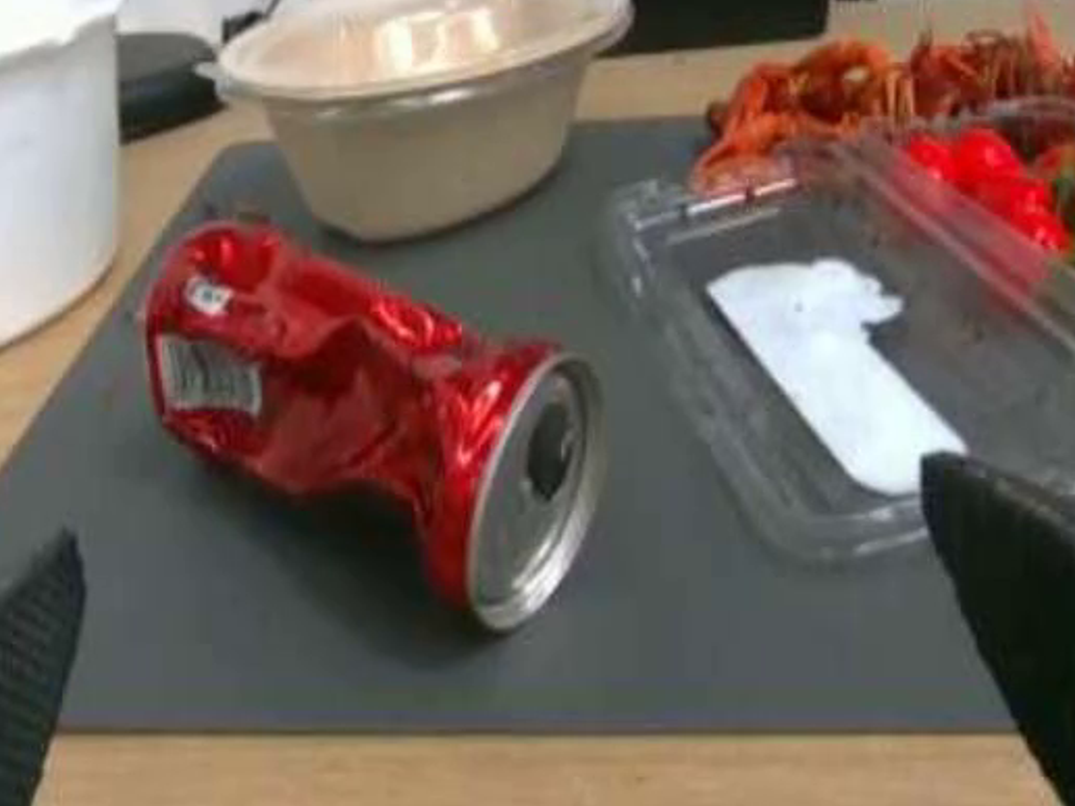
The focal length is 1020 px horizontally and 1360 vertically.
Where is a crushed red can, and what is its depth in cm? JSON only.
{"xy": [298, 372], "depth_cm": 26.2}
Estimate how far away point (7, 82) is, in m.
0.357
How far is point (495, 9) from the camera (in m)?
0.431
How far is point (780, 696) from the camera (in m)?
0.215
